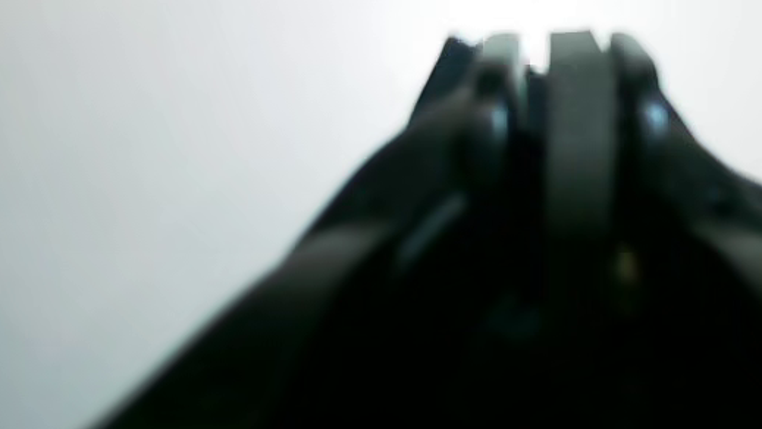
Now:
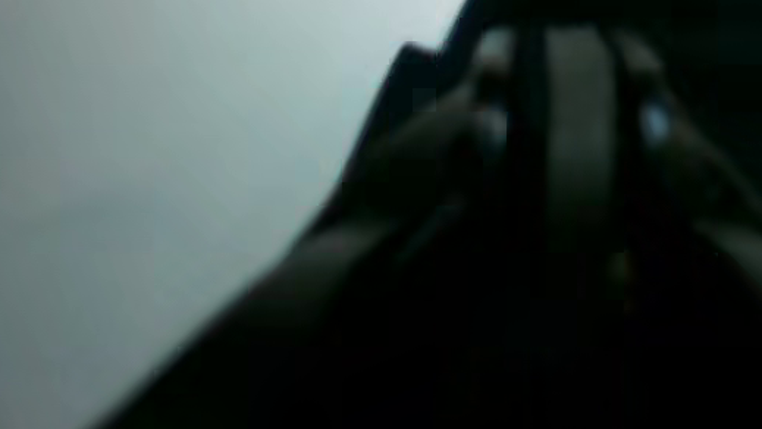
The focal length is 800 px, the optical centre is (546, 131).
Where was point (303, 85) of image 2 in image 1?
[204, 308]
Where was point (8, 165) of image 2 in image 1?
out of view
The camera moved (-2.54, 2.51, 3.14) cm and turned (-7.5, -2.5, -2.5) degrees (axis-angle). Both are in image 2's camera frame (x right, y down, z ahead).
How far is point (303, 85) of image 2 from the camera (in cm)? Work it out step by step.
Same point in image 1: (204, 308)
Lens distortion: small
Without the rotation = (204, 308) rotated by (7.5, 2.5, 2.5) degrees = (246, 185)
Parallax in y = 185 − 85 = 100 px
Pixels from centre = 185 − 131 = 54 px
Depth = (focal length × move down − pixels from centre × move ahead) ÷ parallax = (800 × 2.51 − 54 × 3.14) ÷ 100 = (2008 − 169.56) ÷ 100 = 1838.44 ÷ 100 = 18.4 cm
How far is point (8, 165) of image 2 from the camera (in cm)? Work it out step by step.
Same point in image 1: out of view, so can't triangulate
Depth by eye ≈ 17.2 cm
